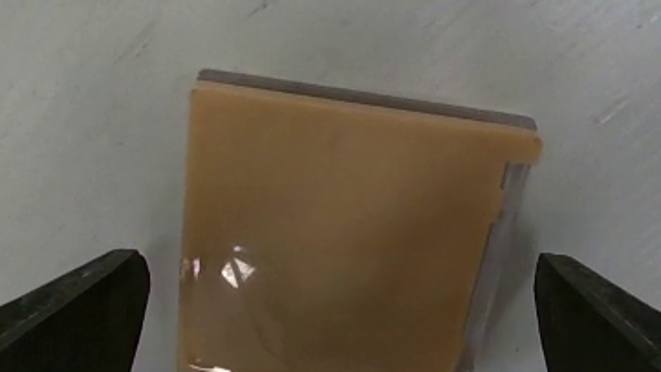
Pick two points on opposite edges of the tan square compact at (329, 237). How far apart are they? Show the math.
Actual size ≈ 6.7 cm
Edges: (185, 219), (503, 259)
Size in pixels = √((503 − 185)² + (259 − 219)²) = 321 px
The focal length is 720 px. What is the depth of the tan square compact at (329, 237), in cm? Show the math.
Depth = focal length × actual size ÷ size in pixels = 720 × 6.7 ÷ 321 = 15.0 cm
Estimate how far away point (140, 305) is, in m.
0.15
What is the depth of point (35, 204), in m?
0.15
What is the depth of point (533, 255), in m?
0.16
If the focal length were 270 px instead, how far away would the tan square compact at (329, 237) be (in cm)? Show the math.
Depth = focal length × actual size ÷ size in pixels = 270 × 6.7 ÷ 321 = 5.6 cm
